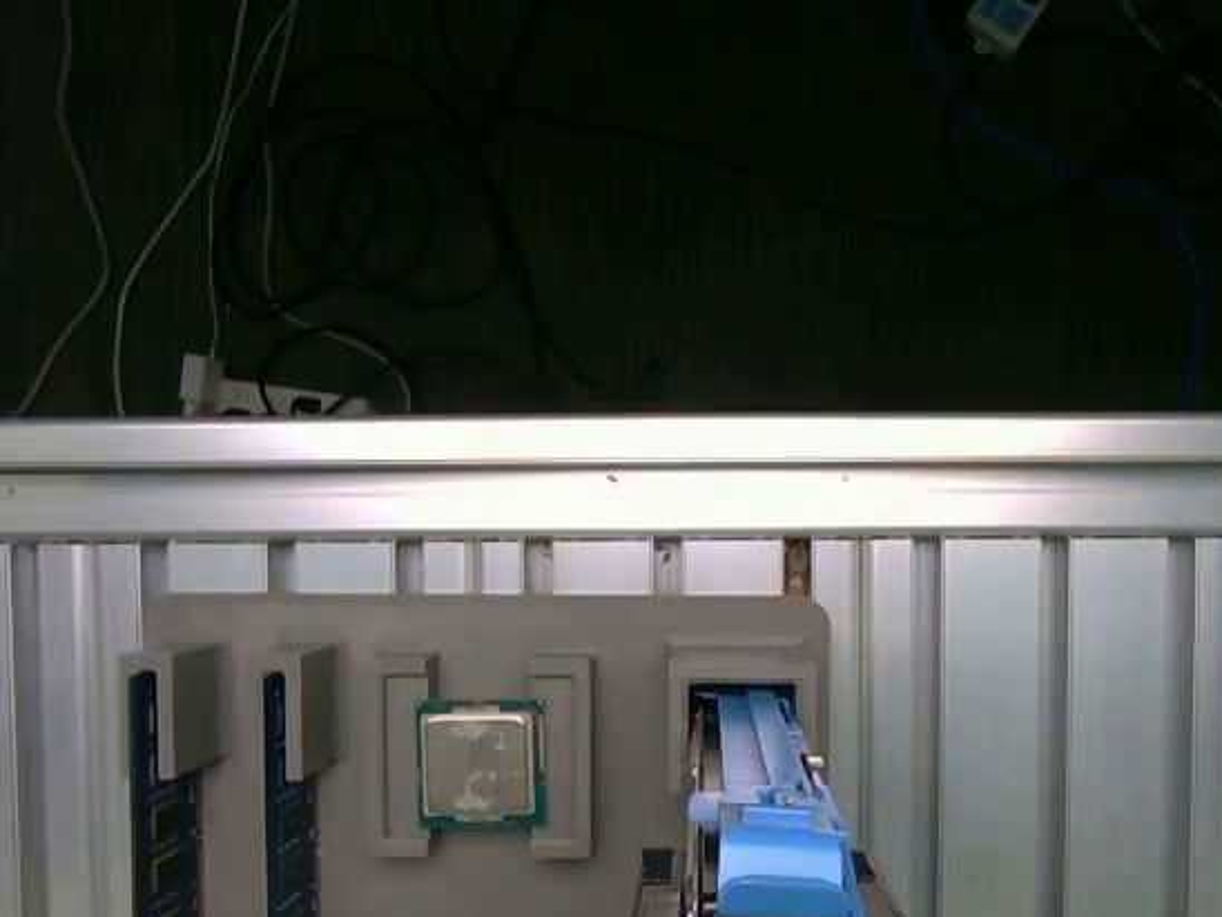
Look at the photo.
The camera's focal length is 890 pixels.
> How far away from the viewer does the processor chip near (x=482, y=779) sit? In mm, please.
Close to 252mm.
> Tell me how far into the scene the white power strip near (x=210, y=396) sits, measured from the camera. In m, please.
The white power strip near (x=210, y=396) sits about 1.09m away.
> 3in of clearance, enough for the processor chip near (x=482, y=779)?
yep
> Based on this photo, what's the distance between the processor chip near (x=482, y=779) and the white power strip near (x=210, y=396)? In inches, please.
It comes to 41in.
